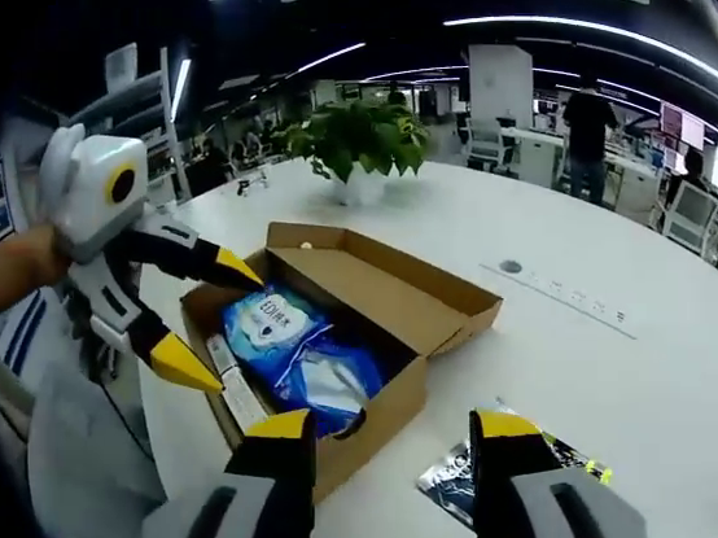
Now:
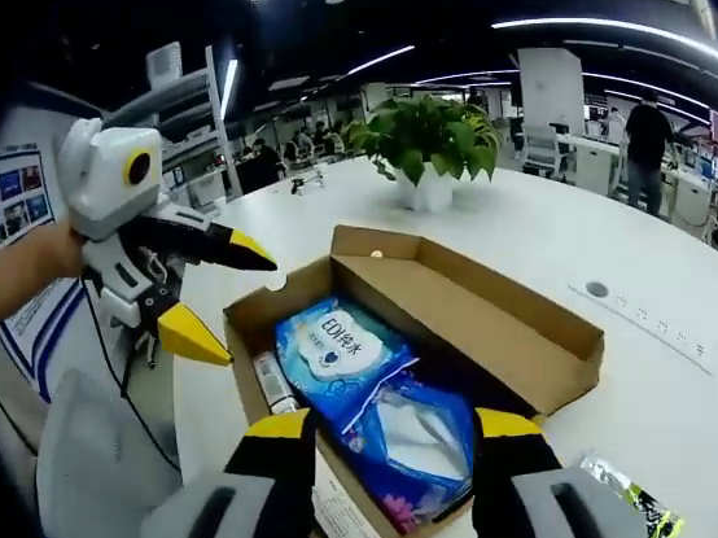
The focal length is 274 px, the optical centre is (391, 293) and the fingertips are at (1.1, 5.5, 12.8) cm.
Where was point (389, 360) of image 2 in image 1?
[311, 328]
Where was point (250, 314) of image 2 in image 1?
[203, 302]
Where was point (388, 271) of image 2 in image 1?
[314, 259]
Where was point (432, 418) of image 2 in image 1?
[341, 367]
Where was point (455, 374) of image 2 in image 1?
[361, 334]
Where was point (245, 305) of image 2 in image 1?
[198, 294]
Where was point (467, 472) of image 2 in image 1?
[368, 407]
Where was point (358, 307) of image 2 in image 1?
[289, 290]
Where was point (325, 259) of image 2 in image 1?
[262, 252]
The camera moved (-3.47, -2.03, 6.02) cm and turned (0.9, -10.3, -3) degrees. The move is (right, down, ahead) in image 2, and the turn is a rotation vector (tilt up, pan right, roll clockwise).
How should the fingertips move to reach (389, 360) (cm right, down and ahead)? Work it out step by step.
Match in image 1: (311, 328)
Lens distortion: small
With the camera's turn undone = (311, 328) rotated by (-0.9, 10.3, 3) degrees = (360, 328)
Shift in y = 328 - 360 = -32 px
Pixels from centre = 328 - 293 = 35 px
Depth = (focal length * move down - pixels from centre * move ahead) / shift = (274 * (-2.03) - 35 * 6.02) / (-32) = (-556.22 - 210.7) / (-32) = -766.92 / (-32) = 24.0 cm
Right of the camera = (x - centre x) * depth / focal length = (389 - 391) * 24.0 / 274 = -0.2 cm
Down from the camera = (y - centre y) * depth / focal length = (360 - 293) * 24.0 / 274 = 5.9 cm
From the fingertips = (right, down, depth) - fingertips = (-0.2, 5.9, 24.0) - (1.1, 5.5, 12.8) = (-1.3, 0.4, 11.2) cm
Is that point where the fingertips would close? no
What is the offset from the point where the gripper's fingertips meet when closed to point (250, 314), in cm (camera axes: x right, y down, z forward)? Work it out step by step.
Match in image 1: (203, 302)
Lens distortion: too large to triangulate
Depth ≈ 29.6 cm
Right of the camera ≈ -16.8 cm
Down from the camera ≈ 2.5 cm
From the fingertips = (right, down, depth) - fingertips = (-16.8, 2.5, 29.6) - (1.1, 5.5, 12.8) = (-17.9, -3.0, 16.8) cm
Is that point where the fingertips would close? no
